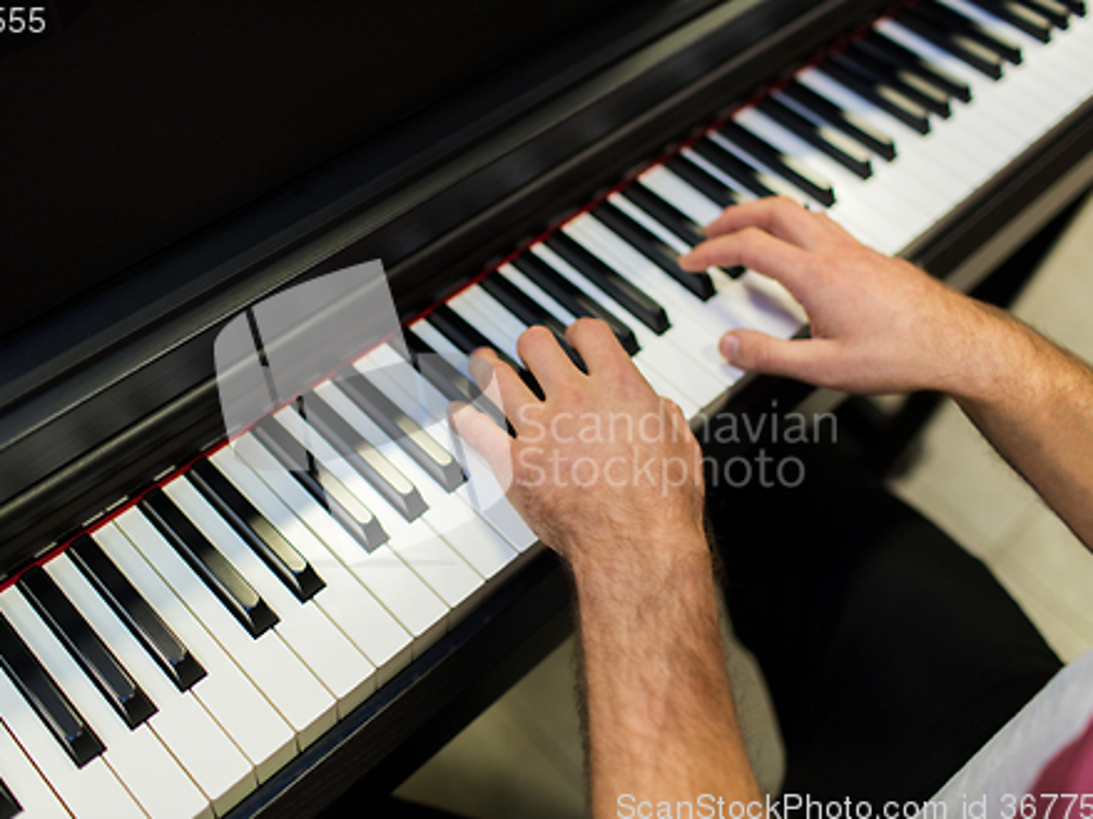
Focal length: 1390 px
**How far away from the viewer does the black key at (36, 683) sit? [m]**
I'd say 0.616 meters.

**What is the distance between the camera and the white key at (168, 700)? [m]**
That's 0.623 meters.

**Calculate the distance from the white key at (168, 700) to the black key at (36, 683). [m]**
It's about 0.058 meters.

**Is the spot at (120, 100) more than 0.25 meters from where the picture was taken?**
yes

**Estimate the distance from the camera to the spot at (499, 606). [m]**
0.674 meters or so.

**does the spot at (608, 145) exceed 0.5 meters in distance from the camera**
yes

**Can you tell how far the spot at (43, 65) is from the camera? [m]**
Roughly 0.574 meters.

